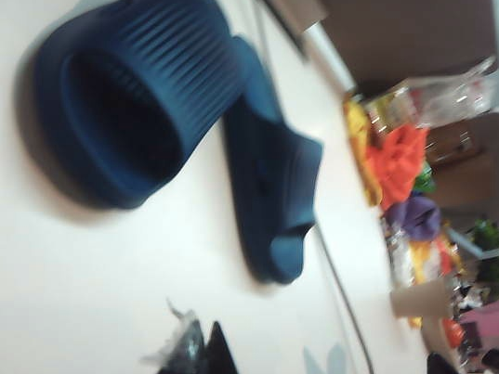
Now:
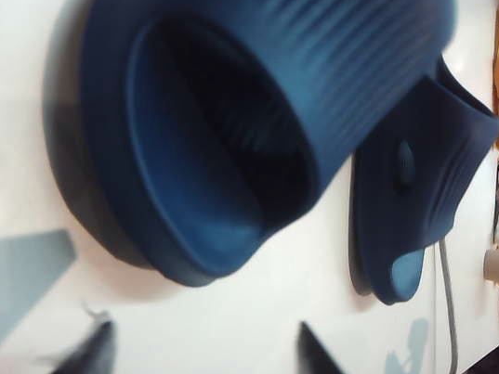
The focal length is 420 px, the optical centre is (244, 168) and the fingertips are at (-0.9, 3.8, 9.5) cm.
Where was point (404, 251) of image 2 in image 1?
[278, 233]
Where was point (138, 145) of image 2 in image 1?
[69, 108]
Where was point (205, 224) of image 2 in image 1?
[115, 166]
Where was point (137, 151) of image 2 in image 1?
[68, 111]
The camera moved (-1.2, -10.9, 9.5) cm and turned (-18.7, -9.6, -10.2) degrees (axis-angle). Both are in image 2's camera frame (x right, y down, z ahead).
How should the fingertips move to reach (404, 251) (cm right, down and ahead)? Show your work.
Same point in image 1: (278, 233)
Lens distortion: small
Without the rotation = (278, 233) rotated by (18.7, 9.6, 10.2) degrees = (351, 107)
Shift in y = 107 - 251 = -144 px
Pixels from centre = 107 - 168 = -61 px
Depth = (focal length * move down - pixels from centre * move ahead) / shift = (420 * (-10.9) - (-61) * 9.5) / (-144) = (-4578 - (-579.5)) / (-144) = -3998.5 / (-144) = 27.8 cm
Right of the camera = (x - centre x) * depth / focal length = (404 - 244) * 27.8 / 420 = 10.6 cm
Down from the camera = (y - centre y) * depth / focal length = (251 - 168) * 27.8 / 420 = 5.5 cm
From the fingertips = (right, down, depth) - fingertips = (10.6, 5.5, 27.8) - (-0.9, 3.8, 9.5) = (11.5, 1.7, 18.3) cm
Would the fingertips close on that exact spot? no
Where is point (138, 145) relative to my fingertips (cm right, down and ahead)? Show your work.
Same point in image 1: (69, 108)
Lens distortion: small
Without the rotation = (69, 108) rotated by (18.7, 9.6, 10.2) degrees = (158, -63)
Shift in y = -63 - 145 = -208 px
Pixels from centre = -63 - 168 = -231 px
Depth = (focal length * move down - pixels from centre * move ahead) / shift = (420 * (-10.9) - (-231) * 9.5) / (-208) = (-4578 - (-2194.5)) / (-208) = -2383.5 / (-208) = 11.5 cm
Right of the camera = (x - centre x) * depth / focal length = (138 - 244) * 11.5 / 420 = -2.9 cm
Down from the camera = (y - centre y) * depth / focal length = (145 - 168) * 11.5 / 420 = -0.6 cm
From the fingertips = (right, down, depth) - fingertips = (-2.9, -0.6, 11.5) - (-0.9, 3.8, 9.5) = (-2.0, -4.4, 2.0) cm
Would the fingertips close on that exact spot? no
